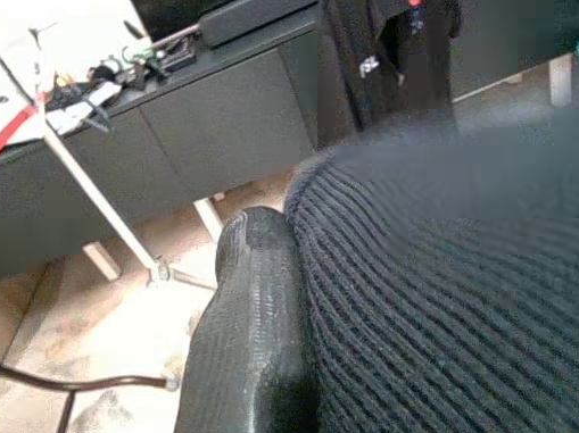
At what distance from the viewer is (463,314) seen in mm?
62

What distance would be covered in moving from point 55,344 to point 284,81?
3.142ft

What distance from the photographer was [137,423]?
98.8cm

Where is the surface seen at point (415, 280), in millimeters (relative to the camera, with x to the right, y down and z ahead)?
(18, 9, 66)

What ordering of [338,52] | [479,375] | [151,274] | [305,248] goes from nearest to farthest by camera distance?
1. [479,375]
2. [305,248]
3. [338,52]
4. [151,274]

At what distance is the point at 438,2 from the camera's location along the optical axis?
2.269ft

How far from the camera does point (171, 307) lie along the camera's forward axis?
1229 mm

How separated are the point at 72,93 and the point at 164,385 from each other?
74.6cm

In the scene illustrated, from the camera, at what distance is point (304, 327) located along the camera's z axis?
0.219ft

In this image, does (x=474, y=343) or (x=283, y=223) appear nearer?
(x=474, y=343)

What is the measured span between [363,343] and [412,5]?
0.690 meters

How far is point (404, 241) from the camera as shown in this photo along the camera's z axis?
0.070 metres

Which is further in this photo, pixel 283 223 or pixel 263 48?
pixel 263 48

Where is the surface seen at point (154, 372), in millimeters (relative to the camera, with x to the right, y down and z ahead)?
(-320, 367, 1074)

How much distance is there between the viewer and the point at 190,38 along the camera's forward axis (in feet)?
3.933

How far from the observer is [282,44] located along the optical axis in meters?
1.003

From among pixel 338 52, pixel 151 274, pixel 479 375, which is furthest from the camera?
pixel 151 274

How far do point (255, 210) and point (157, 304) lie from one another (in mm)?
1245

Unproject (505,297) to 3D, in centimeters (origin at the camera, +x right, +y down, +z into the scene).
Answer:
(2.8, 1.1, 6.2)

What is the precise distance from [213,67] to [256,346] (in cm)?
103.0

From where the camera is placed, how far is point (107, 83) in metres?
1.116

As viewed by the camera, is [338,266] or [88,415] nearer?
[338,266]

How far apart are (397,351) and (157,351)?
115.5 cm
